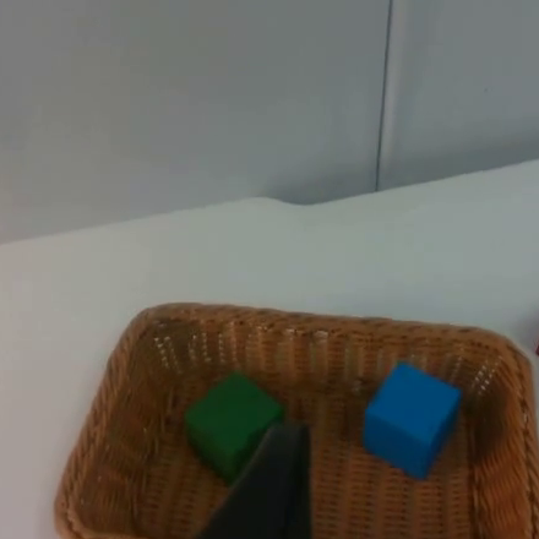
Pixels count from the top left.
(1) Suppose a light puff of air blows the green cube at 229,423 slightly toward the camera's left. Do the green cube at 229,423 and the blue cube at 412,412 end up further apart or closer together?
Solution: Further apart
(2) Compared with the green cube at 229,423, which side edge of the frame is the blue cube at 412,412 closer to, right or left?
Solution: Right
